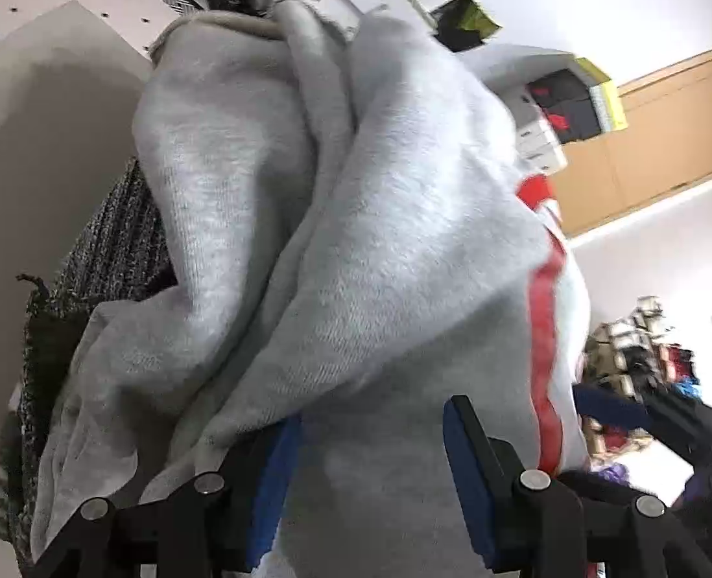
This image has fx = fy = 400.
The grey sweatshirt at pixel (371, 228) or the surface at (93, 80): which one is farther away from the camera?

surface at (93, 80)

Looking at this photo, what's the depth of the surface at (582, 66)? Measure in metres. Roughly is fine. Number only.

1.5

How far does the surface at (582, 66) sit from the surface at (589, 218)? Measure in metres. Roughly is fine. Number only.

1.1

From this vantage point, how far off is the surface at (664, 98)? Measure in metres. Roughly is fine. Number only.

1.6

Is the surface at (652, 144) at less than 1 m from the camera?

no

